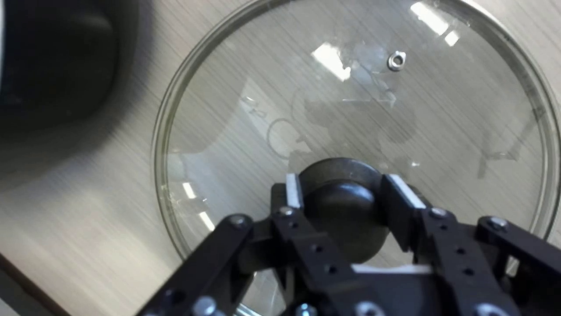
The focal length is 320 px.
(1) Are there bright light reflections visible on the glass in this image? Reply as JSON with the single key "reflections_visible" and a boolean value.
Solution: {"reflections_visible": true}
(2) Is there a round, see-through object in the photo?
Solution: Yes, there is a round, see-through object in the photo.
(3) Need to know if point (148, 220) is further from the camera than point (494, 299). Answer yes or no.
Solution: yes
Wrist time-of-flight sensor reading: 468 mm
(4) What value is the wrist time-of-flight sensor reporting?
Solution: 468 mm
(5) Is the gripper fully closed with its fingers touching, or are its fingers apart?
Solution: Fingers apart
